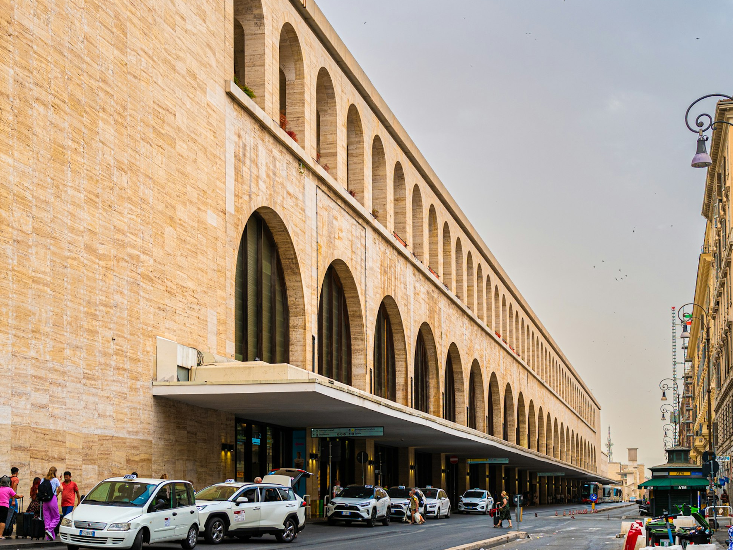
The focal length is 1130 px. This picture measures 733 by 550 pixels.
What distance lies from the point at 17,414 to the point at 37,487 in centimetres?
188

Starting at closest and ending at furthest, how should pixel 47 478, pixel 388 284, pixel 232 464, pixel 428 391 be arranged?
pixel 47 478 → pixel 232 464 → pixel 388 284 → pixel 428 391

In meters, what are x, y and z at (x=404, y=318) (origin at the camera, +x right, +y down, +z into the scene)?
(2.21, 2.56, 65.50)

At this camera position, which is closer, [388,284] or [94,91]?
[94,91]

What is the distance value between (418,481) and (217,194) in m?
43.0

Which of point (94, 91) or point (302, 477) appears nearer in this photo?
point (94, 91)

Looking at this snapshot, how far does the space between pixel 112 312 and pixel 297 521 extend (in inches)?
324

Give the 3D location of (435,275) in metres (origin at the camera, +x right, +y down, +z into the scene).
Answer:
(4.57, 0.08, 75.06)

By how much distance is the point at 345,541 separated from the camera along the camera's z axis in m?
31.8

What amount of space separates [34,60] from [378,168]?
35986 millimetres

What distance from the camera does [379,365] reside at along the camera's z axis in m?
63.7

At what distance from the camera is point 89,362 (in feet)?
104

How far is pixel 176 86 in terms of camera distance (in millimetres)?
37698

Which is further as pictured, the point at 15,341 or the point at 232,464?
the point at 232,464

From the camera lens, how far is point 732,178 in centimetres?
6267

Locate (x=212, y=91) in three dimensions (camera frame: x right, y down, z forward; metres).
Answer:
(-5.47, -6.50, 40.36)

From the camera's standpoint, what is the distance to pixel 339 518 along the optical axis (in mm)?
44599

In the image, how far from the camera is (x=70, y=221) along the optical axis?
3100 cm

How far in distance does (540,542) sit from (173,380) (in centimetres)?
1262

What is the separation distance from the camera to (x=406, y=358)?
2586 inches

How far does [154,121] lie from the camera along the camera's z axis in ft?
118

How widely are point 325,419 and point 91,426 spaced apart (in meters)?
16.0

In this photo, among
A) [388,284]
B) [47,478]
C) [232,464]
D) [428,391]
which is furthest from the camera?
[428,391]
